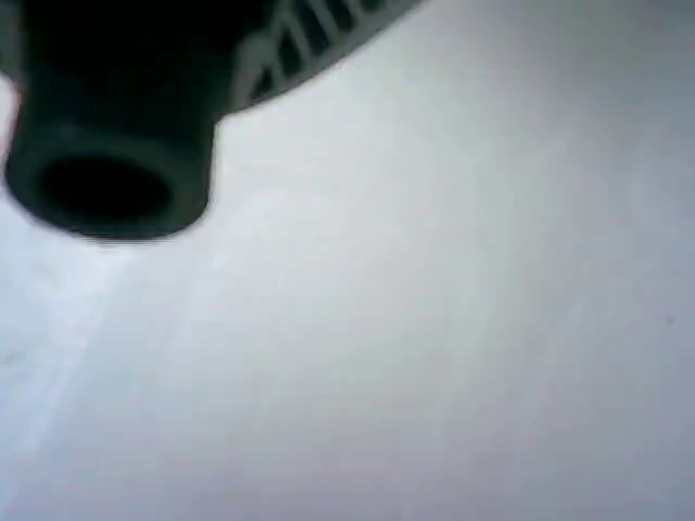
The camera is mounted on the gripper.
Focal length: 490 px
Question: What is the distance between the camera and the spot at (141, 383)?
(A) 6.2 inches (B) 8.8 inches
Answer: (B) 8.8 inches

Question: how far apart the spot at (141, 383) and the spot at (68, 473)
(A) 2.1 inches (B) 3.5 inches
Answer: (A) 2.1 inches

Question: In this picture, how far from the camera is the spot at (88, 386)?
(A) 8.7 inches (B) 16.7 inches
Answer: (A) 8.7 inches

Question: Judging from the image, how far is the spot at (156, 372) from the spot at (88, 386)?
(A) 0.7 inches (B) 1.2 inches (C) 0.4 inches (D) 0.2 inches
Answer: (B) 1.2 inches

